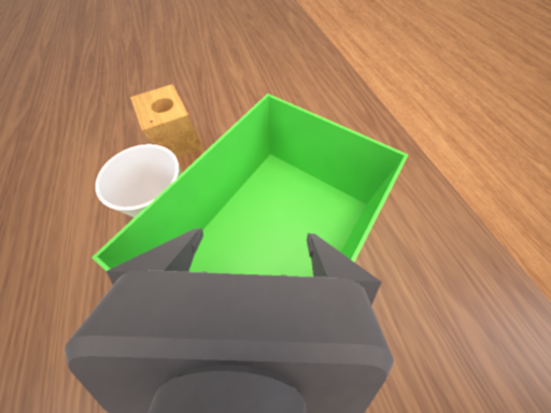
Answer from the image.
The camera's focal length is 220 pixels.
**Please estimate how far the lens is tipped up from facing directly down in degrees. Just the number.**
28

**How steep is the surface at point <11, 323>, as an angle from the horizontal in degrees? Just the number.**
0

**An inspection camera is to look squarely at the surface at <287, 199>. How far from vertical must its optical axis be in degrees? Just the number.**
0

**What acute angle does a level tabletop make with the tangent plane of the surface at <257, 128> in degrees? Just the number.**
90

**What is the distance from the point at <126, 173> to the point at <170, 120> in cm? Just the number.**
9.6

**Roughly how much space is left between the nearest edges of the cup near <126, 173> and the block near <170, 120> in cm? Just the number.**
4.9

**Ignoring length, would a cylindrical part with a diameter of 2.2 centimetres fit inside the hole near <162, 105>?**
Yes

